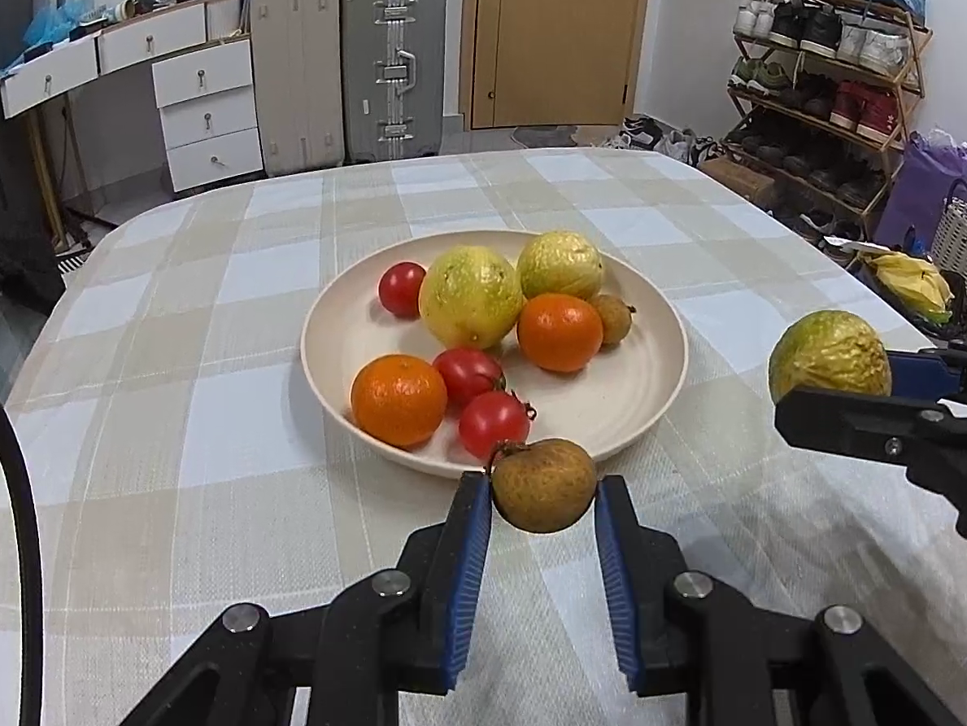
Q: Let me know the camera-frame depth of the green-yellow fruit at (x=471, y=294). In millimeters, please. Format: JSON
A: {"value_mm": 297}
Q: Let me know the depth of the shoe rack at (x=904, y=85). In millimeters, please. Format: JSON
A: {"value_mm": 1274}
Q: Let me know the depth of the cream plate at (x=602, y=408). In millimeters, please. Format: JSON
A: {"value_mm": 300}
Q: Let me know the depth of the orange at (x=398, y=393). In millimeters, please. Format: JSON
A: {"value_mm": 242}
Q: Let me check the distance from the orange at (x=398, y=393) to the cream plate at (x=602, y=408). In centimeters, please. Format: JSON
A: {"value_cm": 12.3}
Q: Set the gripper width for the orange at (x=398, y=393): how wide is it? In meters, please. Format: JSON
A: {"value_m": 0.050}
